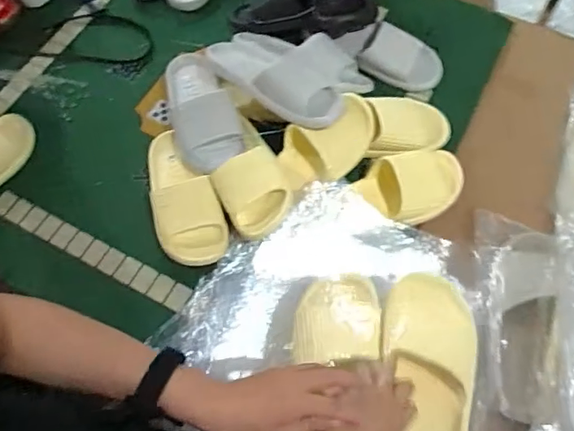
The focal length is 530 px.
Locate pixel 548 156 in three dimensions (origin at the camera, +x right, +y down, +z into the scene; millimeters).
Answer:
(487, -110, 988)

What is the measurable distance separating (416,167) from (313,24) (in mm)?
310

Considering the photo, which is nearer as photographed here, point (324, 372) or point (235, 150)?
point (324, 372)

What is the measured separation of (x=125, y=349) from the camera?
0.477 metres

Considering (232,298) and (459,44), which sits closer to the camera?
(232,298)

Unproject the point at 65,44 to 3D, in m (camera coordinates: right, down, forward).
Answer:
(-0.403, -0.312, 0.965)

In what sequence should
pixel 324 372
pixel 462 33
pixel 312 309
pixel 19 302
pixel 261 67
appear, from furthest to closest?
1. pixel 462 33
2. pixel 261 67
3. pixel 312 309
4. pixel 324 372
5. pixel 19 302

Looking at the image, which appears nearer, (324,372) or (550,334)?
(324,372)

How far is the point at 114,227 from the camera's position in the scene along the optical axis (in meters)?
0.833

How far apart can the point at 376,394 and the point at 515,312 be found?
0.298 meters

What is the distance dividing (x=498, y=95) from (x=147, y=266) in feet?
2.361

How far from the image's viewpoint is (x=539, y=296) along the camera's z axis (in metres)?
0.703

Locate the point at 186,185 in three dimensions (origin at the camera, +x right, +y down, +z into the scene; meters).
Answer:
(-0.148, -0.044, 0.779)

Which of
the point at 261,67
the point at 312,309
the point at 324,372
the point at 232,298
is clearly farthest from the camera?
the point at 261,67

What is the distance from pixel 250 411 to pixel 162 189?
410 mm

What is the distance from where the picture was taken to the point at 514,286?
2.388ft

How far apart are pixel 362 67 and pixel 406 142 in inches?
6.58

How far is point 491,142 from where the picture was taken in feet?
3.418

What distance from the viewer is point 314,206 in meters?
0.786

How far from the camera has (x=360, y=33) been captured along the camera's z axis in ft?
3.132

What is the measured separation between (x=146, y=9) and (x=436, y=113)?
571mm

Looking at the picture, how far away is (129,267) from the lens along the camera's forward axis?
0.788 m

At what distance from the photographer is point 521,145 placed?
1014mm
